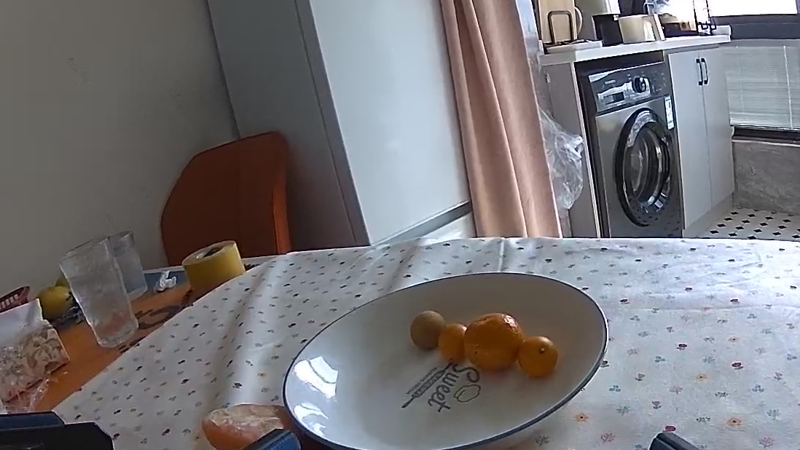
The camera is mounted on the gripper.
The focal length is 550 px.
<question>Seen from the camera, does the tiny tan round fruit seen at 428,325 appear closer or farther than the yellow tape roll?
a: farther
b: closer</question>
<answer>b</answer>
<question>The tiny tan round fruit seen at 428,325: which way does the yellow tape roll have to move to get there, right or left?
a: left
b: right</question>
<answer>b</answer>
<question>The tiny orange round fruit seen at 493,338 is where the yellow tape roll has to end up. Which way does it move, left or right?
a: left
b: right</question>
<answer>b</answer>
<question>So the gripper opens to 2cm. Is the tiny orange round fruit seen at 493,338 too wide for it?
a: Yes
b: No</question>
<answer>a</answer>
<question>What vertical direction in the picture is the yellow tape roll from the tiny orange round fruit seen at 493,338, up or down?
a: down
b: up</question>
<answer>b</answer>
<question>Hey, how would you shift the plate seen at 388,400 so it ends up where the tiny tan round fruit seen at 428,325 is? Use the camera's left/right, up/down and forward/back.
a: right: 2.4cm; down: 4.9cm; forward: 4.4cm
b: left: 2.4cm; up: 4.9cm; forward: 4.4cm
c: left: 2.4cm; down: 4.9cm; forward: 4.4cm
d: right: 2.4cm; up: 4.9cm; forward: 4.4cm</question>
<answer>d</answer>
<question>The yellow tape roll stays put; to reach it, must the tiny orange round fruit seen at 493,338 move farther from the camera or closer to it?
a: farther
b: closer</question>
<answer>a</answer>
